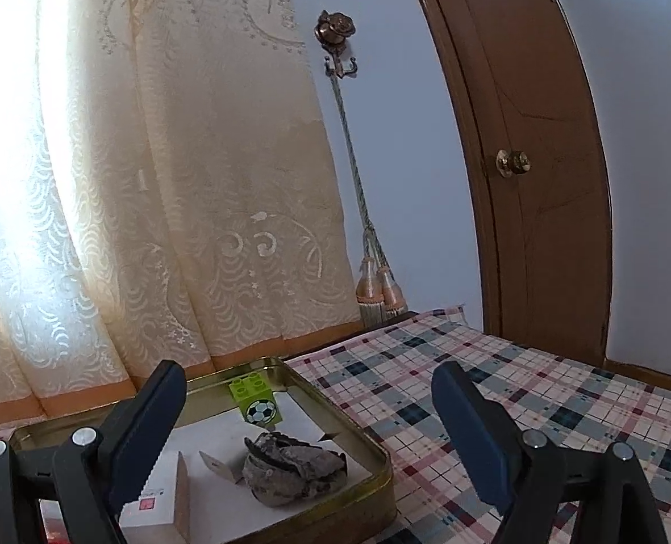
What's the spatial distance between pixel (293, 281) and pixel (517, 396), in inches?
11.2 in
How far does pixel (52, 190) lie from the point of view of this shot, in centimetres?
27.6 cm
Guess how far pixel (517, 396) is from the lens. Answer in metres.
0.265 m
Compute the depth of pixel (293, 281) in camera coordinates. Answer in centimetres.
42.6 cm
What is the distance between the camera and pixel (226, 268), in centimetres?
38.1 cm
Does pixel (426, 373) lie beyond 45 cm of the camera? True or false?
false
